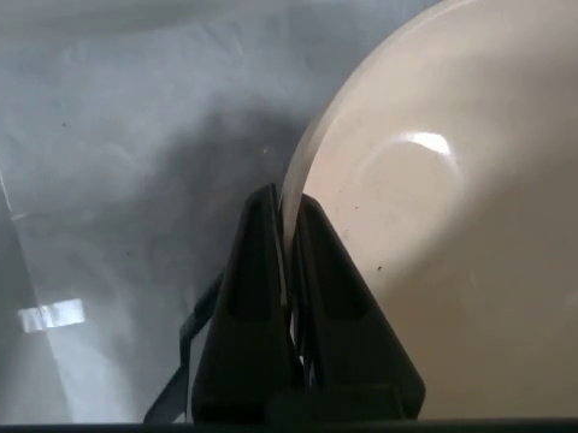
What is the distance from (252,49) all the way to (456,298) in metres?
0.495

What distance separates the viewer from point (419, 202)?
0.186 metres

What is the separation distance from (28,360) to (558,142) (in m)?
0.697

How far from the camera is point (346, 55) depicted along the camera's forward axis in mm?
599

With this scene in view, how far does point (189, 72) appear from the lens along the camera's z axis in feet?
1.845

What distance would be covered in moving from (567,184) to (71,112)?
0.583m

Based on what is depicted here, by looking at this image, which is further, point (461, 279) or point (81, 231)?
point (81, 231)

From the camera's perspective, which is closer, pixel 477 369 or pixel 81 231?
pixel 477 369

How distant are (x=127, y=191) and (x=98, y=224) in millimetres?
71

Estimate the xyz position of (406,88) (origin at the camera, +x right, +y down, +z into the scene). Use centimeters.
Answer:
(4.6, -5.0, 15.8)

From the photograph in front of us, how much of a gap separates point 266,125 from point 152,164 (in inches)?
7.27

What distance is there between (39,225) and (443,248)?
59.8 centimetres

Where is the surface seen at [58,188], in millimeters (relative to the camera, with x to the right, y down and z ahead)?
(-351, -43, 564)

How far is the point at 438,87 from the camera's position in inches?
6.42

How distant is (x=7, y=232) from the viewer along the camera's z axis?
549mm

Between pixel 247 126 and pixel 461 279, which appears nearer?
pixel 461 279

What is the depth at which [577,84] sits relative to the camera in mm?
159

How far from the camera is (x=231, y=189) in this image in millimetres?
615

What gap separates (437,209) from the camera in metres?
0.190

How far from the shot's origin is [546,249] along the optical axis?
0.184 m

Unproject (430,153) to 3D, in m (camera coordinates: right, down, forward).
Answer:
(0.063, -0.029, 0.184)
